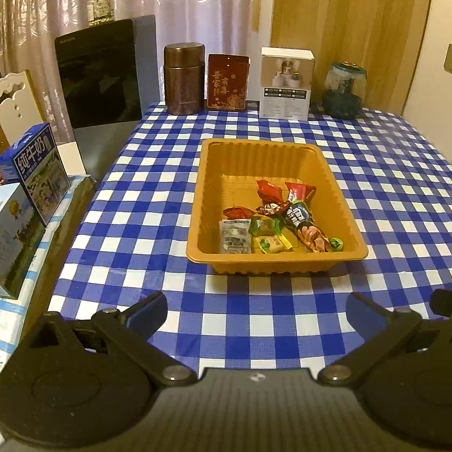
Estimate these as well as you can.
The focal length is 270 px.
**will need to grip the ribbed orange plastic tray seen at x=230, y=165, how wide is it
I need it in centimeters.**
21.2 centimeters

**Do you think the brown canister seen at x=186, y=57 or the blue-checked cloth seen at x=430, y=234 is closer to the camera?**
the blue-checked cloth

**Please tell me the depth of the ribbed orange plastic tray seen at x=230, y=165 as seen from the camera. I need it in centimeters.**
48.6 centimeters

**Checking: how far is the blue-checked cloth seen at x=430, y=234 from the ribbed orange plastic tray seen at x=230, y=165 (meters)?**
0.388 meters

